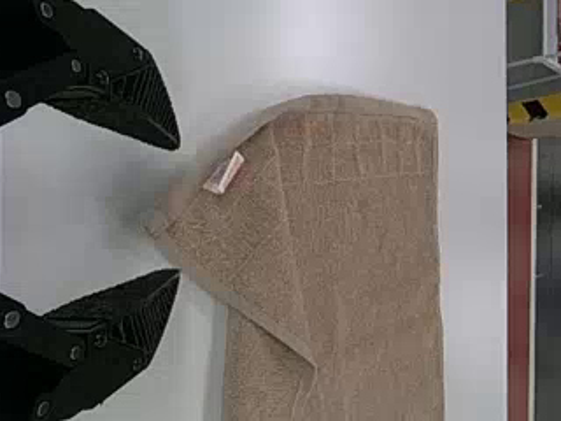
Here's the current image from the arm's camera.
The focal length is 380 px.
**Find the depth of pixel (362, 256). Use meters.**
It's 0.330 m away.

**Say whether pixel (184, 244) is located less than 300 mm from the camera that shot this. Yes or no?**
Yes

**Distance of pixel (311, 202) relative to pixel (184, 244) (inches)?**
About 4.1 in.

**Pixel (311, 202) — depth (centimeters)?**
About 29.5 cm.

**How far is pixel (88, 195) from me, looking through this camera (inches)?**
About 8.4 in from the camera.

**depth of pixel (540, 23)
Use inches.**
68.3 in or so.

